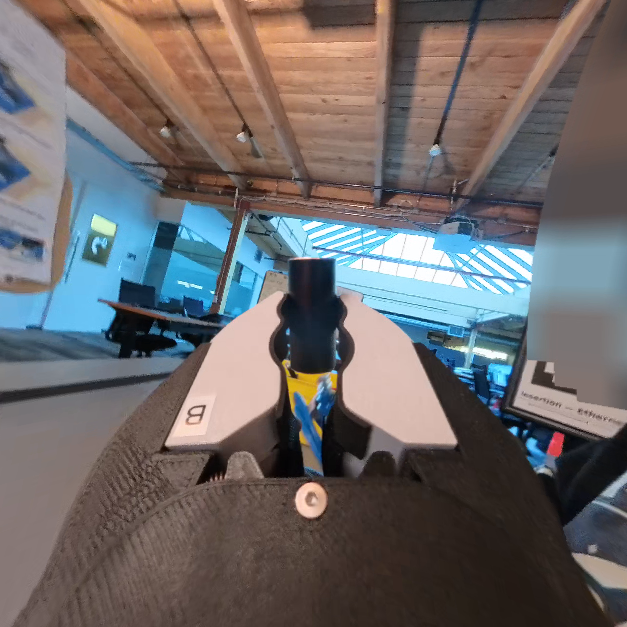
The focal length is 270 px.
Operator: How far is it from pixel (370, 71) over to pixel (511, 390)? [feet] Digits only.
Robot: 10.3
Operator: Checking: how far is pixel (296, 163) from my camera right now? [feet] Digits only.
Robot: 12.9
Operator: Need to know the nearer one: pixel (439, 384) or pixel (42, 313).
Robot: pixel (439, 384)
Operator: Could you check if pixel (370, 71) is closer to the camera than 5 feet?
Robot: no
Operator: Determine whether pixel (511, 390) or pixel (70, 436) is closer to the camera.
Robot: pixel (70, 436)
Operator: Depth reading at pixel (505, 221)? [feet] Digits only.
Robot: 12.9
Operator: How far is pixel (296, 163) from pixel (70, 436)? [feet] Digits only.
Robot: 14.2
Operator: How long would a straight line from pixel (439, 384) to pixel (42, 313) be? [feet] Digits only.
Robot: 18.5
